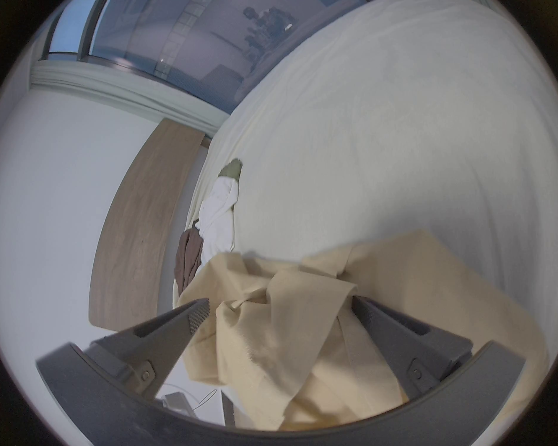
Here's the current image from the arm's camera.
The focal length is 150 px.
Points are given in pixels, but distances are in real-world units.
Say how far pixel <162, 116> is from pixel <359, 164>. ~57.1 in
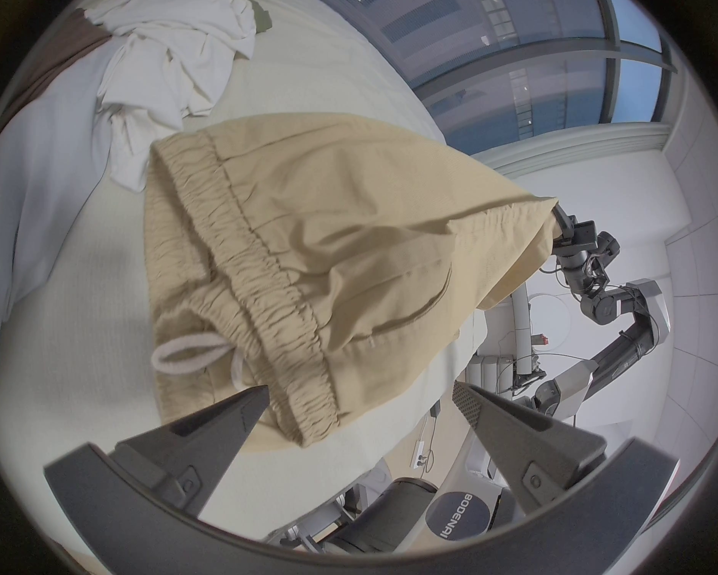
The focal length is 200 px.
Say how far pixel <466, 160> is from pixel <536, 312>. ~99.6 in
